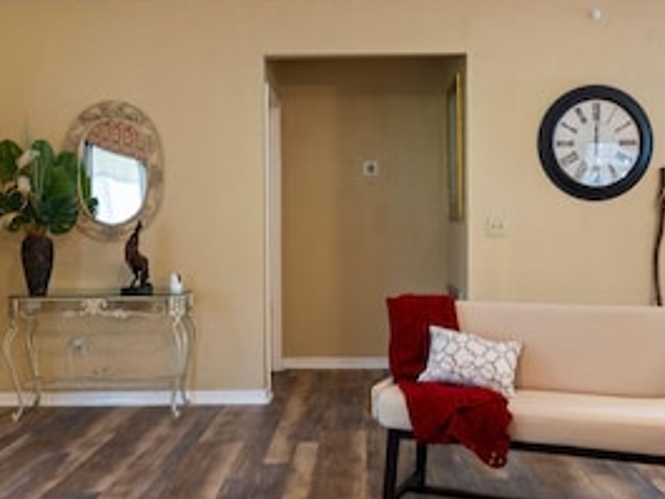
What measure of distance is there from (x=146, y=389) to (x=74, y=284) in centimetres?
85

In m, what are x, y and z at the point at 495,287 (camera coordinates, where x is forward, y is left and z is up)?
(4.62, -1.10, -0.25)

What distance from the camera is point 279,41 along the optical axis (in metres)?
4.63

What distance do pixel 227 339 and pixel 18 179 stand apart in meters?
1.63

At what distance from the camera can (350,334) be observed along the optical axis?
5874 millimetres

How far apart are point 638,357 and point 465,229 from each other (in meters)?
2.02

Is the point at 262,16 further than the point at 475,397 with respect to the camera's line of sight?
Yes

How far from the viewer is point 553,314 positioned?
2.97m

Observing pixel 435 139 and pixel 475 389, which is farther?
pixel 435 139

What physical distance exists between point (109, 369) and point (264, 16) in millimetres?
2562

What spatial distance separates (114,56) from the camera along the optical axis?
468 centimetres

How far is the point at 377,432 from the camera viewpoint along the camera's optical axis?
4001 mm

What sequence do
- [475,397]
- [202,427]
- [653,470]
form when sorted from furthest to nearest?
[202,427]
[653,470]
[475,397]

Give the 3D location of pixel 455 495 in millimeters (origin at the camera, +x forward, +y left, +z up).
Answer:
(2778, -495, -980)

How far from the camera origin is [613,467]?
3303 mm

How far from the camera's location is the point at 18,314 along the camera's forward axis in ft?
14.7

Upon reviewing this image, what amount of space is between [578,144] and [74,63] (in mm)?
3386

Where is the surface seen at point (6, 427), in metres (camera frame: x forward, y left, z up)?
(4.20, 1.91, -1.05)

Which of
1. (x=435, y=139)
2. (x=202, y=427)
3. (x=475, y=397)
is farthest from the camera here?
(x=435, y=139)

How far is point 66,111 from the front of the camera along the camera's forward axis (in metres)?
4.69

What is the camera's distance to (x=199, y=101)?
466 centimetres

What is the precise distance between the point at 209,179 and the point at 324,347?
76.2 inches

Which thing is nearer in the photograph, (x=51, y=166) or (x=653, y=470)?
(x=653, y=470)
